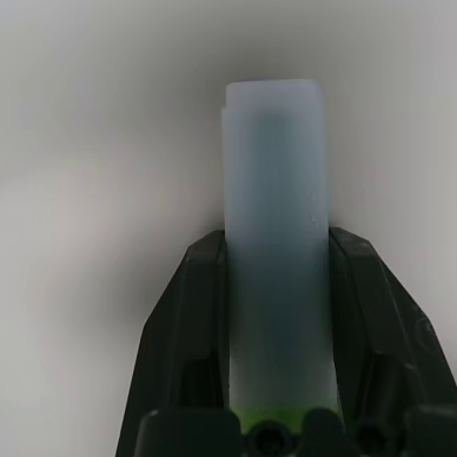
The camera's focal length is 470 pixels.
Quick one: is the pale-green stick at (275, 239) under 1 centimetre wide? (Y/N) N
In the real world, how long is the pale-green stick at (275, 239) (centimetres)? 7.5 centimetres
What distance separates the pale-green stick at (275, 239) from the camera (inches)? 4.2 inches
